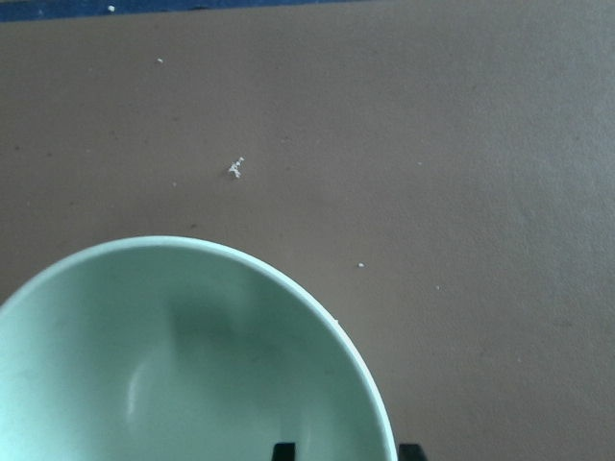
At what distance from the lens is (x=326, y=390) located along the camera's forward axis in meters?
0.151

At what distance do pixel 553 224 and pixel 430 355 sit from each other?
0.224 ft

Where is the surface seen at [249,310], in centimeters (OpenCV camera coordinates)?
(-2.1, 2.8, 15.5)

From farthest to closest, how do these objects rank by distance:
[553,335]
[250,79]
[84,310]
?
1. [250,79]
2. [553,335]
3. [84,310]

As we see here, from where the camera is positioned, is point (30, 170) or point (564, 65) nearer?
point (564, 65)

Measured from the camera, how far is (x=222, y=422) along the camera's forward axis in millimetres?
166

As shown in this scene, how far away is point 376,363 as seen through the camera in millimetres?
171

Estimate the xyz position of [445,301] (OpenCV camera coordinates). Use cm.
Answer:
(5.2, 2.8, 17.0)

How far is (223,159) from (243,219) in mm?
27

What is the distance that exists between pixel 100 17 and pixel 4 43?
47 mm

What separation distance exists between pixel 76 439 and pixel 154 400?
0.028 metres

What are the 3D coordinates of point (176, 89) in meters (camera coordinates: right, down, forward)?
(-0.057, -0.060, 0.190)

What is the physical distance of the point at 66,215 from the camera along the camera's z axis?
190mm

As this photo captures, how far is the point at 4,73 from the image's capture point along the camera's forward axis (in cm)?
20.0

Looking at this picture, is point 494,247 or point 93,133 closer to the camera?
point 494,247

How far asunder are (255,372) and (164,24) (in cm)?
15.1

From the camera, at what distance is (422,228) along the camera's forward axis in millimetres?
173

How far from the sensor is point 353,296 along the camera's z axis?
0.570ft

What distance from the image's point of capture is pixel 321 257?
0.579 ft

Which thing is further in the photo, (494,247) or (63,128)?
(63,128)

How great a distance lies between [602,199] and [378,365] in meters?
0.105

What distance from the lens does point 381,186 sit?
0.578 ft

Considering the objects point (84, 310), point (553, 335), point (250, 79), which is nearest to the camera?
point (84, 310)
